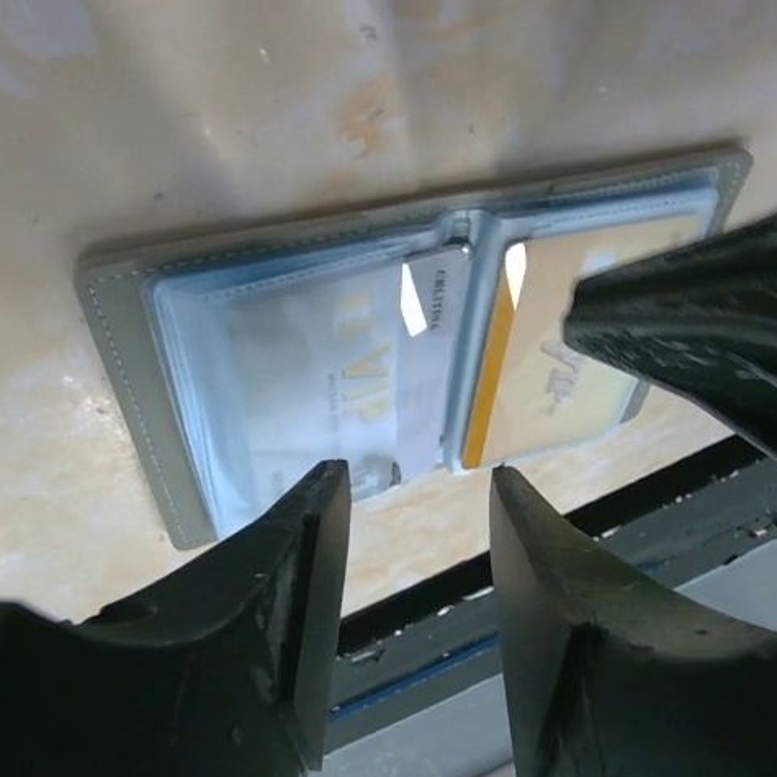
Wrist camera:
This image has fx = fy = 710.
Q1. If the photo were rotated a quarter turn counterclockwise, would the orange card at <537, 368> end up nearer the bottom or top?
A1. top

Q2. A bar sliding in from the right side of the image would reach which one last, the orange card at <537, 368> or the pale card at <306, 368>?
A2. the pale card

